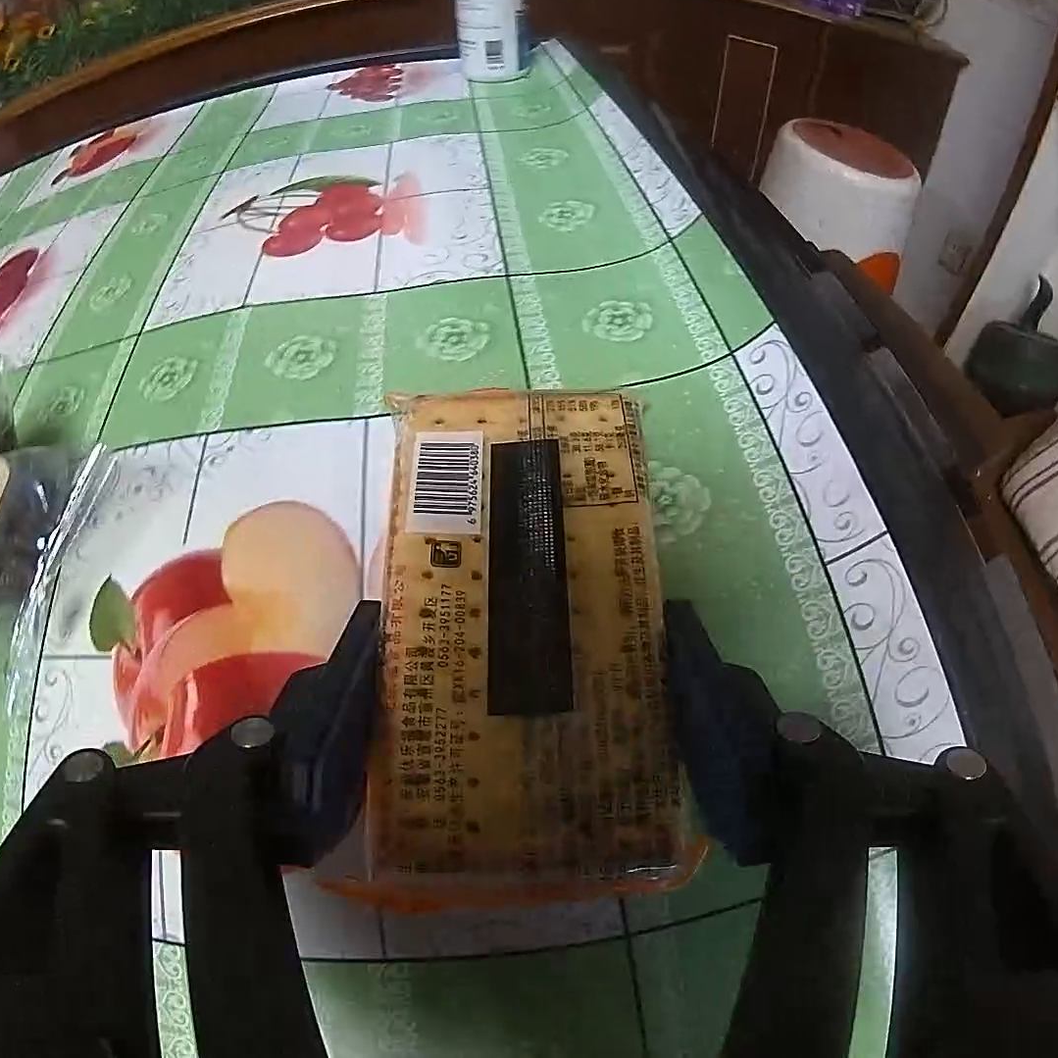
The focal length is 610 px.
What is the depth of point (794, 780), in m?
0.061
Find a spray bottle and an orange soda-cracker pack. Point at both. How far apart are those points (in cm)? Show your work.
Spray bottle: at (484, 28), depth ≈ 30.9 cm
Orange soda-cracker pack: at (523, 768), depth ≈ 8.7 cm
Difference across the image ≈ 31.9 cm
Depth difference = 30.9 - 8.7 = 22.2 cm
Total distance = √(difference across the image² + depth difference²) = √(31.9² + 22.2²) = 38.9 cm
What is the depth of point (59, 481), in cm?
14.4
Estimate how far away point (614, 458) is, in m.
0.125
